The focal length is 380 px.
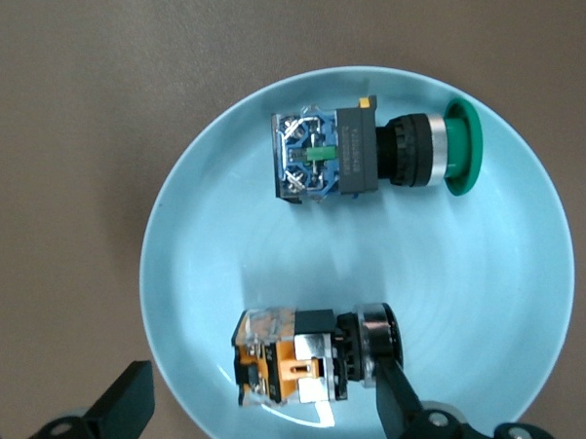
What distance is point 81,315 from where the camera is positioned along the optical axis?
0.184 m

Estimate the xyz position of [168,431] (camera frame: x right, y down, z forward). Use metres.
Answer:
(-0.064, 0.109, 0.190)

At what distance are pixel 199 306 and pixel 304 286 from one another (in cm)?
5.1

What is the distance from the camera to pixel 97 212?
7.07 inches

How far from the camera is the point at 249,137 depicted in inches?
6.60

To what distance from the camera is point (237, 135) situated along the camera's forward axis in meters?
0.164

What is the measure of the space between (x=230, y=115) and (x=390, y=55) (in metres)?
0.078

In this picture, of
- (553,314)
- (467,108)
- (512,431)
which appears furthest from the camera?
(553,314)

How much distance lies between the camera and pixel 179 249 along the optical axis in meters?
0.174

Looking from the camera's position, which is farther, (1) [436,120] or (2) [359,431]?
(2) [359,431]

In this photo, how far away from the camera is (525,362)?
0.171 meters

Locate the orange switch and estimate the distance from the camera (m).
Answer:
[307,362], 0.144 m

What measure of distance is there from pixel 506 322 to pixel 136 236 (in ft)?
0.593

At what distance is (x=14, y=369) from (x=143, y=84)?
157 mm

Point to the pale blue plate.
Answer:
[200, 231]

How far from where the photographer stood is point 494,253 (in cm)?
17.6

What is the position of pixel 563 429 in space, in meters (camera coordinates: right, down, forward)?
(0.134, 0.105, 0.186)

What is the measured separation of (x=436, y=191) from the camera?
0.568 ft

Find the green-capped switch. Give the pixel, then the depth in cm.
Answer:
[366, 158], 14.4 cm

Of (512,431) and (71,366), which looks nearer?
(512,431)
